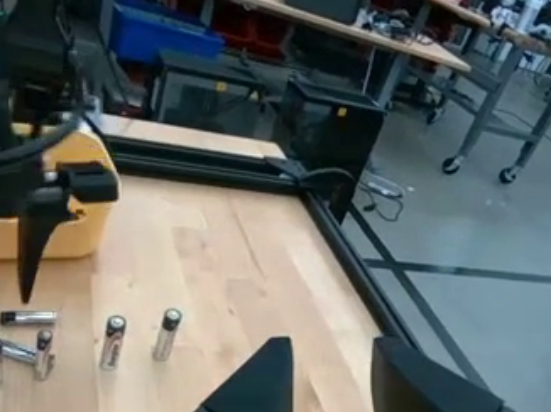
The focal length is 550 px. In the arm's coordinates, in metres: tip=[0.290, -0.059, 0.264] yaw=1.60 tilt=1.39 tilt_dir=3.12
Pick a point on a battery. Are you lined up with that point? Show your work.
Battery: at (171, 318)
Going straight down, the gripper lands: below the picture
Offset right in the picture ≈ -0.044 m
Offset up in the picture ≈ 0.267 m
Picture right, in the arm's axes = (cos(yaw), sin(yaw)) = (cos(1.60), sin(1.60)) = (-0.029, 1.000)
Picture up, in the arm's axes = (-sin(yaw), cos(yaw)) = (-1.000, -0.029)
Move = offset right * picture right + offset up * picture up = -0.044 * (-0.029, 1.000) + 0.267 * (-1.000, -0.029) = (-0.266, -0.052) m
New position = tip + move = (0.290, -0.059) + (-0.266, -0.052) = (0.024, -0.111) m
Distance to move = sqrt((-0.266)^2 + (-0.052)^2) = 0.271 m
Lined up (within 0.02 m)? 0.271 >= 0.02, so no
